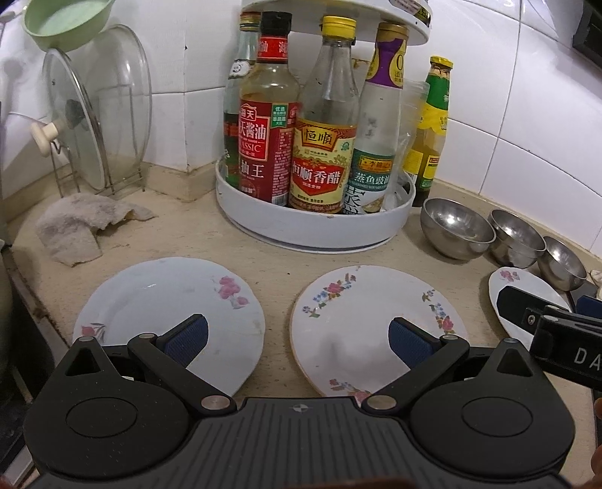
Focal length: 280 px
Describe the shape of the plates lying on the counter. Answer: The plates are round and shallow.
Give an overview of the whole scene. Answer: A kitchen counter against a white tiled wall holds floral plates, small metal bowls, a crumpled cloth and a white round rack of sauce and condiment bottles. Glass lids stand in a wire holder on the left. A black gripper reaches in from the bottom of the view.
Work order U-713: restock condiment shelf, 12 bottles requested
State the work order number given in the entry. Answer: U-713
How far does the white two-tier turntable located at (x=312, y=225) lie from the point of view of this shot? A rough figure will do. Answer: 0.30 m or so.
